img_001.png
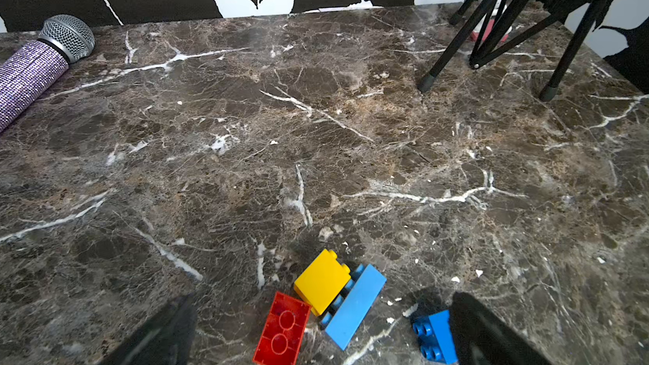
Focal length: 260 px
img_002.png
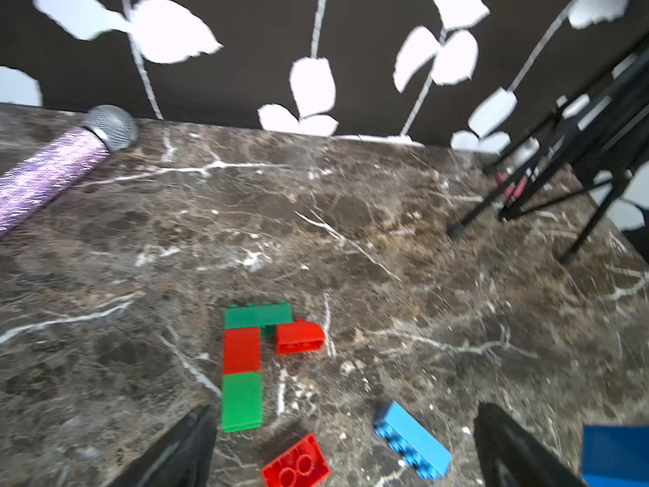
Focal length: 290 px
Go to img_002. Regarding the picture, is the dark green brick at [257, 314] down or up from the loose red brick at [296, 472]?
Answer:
up
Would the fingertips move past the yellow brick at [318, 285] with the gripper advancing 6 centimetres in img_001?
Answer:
no
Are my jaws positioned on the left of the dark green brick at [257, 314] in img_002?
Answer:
no
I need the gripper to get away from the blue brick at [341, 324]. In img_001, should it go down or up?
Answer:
up
